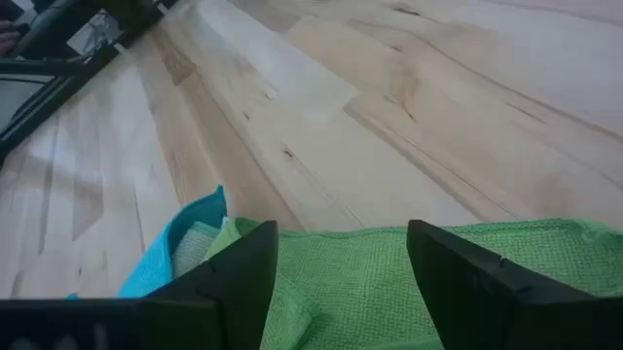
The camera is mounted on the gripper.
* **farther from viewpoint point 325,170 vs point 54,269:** Point 54,269.
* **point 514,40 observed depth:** 20.2 cm.
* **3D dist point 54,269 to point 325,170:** 30.6 cm.
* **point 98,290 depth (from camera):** 27.1 cm.
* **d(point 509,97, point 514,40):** 4.8 cm.
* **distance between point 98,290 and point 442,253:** 29.9 cm.
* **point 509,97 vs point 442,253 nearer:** Point 442,253.
